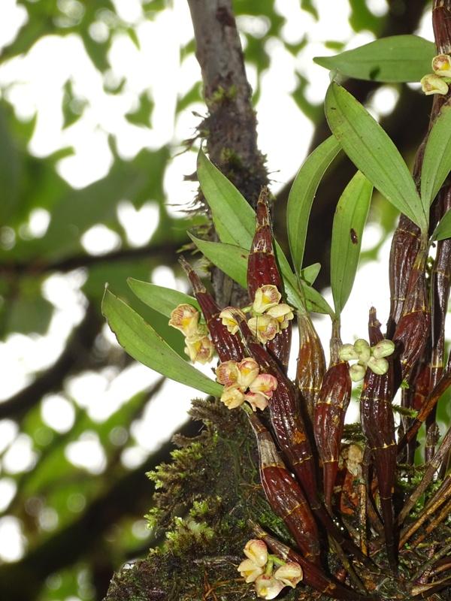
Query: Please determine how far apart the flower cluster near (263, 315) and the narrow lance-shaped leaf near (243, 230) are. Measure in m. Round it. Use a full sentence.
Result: The estimated distance from the narrow lance-shaped leaf near (243, 230) to the flower cluster near (263, 315) is 0.05 m.
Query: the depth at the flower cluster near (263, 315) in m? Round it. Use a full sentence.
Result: Seen from the camera, the flower cluster near (263, 315) lies at a depth of 0.40 m.
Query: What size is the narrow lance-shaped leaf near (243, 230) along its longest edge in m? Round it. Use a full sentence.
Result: At full length, the narrow lance-shaped leaf near (243, 230) measures close to 0.09 m.
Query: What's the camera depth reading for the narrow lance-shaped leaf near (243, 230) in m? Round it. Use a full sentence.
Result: The scene depth at the narrow lance-shaped leaf near (243, 230) is 0.43 m.
